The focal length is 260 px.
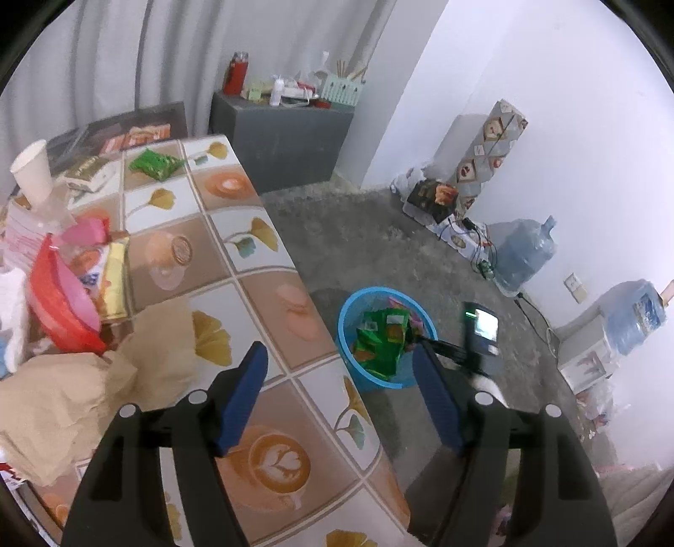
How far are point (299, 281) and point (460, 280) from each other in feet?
3.455

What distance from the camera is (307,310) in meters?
0.224

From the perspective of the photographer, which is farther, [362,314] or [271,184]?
[271,184]

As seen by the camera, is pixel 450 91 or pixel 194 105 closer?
pixel 194 105

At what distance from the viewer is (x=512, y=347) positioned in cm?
96.8

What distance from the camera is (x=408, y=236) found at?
1174mm

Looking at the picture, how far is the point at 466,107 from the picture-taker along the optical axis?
113.7 cm

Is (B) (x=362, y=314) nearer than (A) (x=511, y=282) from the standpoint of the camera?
Yes

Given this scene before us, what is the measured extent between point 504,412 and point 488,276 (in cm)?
136.4

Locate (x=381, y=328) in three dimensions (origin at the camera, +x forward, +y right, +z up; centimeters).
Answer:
(59.5, 10.3, -10.7)

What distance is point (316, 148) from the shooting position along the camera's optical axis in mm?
1012

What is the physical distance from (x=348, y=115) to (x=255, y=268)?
1028 mm

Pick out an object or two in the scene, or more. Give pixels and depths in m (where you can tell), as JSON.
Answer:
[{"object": "red bowl", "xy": [59, 307]}, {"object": "tiled table", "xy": [236, 261], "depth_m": 0.219}, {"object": "paper cup", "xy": [34, 173]}, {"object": "grey cabinet", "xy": [282, 135], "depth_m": 0.851}, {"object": "brown paper bag", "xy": [63, 400]}]

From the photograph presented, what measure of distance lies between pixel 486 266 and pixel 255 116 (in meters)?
1.259

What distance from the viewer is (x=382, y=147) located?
3.668ft

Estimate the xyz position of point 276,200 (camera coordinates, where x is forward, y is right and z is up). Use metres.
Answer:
(1.020, -0.257, 0.342)

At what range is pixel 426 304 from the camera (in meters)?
0.937

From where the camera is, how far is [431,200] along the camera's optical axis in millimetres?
1122
